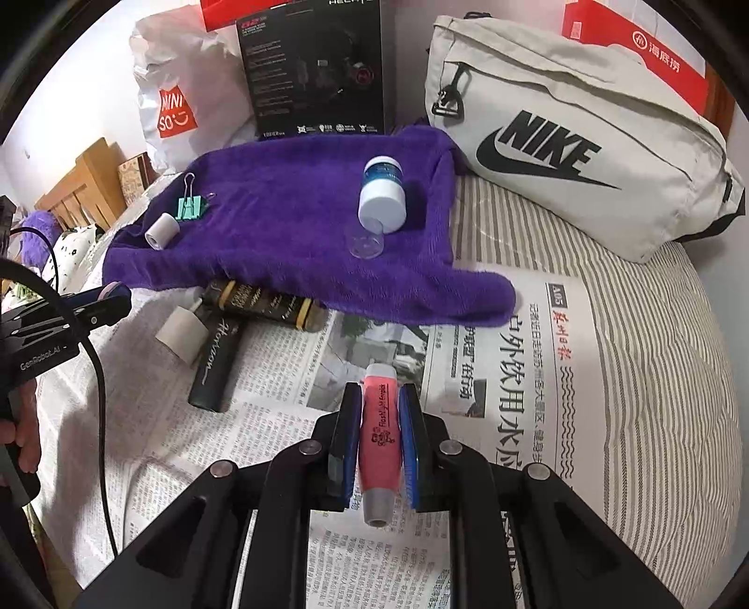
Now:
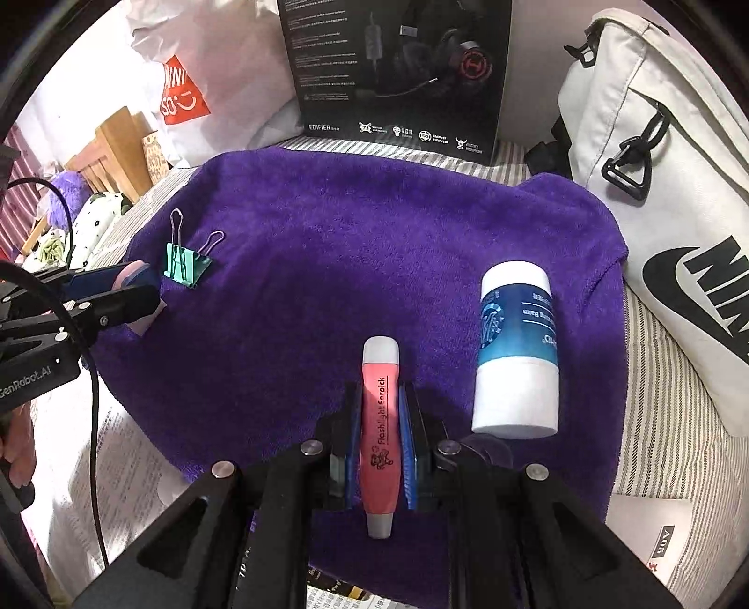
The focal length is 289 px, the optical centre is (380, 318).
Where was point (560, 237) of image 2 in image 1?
[415, 152]
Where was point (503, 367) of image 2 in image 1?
[366, 187]
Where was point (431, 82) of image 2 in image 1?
[339, 92]
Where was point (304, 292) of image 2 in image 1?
[269, 203]
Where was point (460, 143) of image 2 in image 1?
[362, 128]
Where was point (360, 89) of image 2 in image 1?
[296, 103]
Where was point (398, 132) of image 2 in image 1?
[323, 128]
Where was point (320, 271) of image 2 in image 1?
[277, 194]
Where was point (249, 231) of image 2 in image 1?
[231, 188]
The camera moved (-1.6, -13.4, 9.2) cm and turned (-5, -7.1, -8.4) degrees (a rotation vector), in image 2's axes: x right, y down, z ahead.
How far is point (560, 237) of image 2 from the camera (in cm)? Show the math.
In image 1: (415, 152)
Lens distortion: too large to triangulate
Estimated depth ~ 14.4 cm
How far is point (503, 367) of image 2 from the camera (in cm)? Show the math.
In image 1: (366, 187)
Lens distortion: too large to triangulate
Estimated depth ~ 10.0 cm
